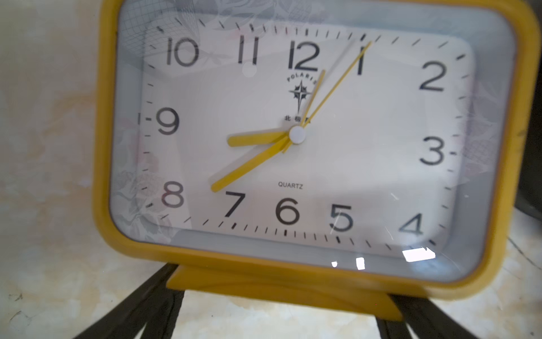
**How far away does the surface at 170,23 sit from the point where this was shot (millimeters)? Roughly is fine.**
Around 80 millimeters.

**In the actual world, the surface at 147,41 is how far from the surface at 142,62 (millimeters)? Roughly is fine.**
Around 9 millimeters.

**The surface at 243,110 is how far from the surface at 295,76 (millimeters)? Roughly is fine.**
Around 26 millimeters.

**is the surface at 142,62 closer than 30 millimeters to the camera
True or false?**
False.

**The surface at 382,95 — depth (millimeters)? Roughly is fine.**
Around 77 millimeters.

**Looking at this photo, what's the depth of the surface at 243,110 (millimeters)? Roughly is fine.**
Around 82 millimeters.

**What's the z-distance of the surface at 389,26 from the camera (millimeters)? Roughly is fine.**
Around 74 millimeters.

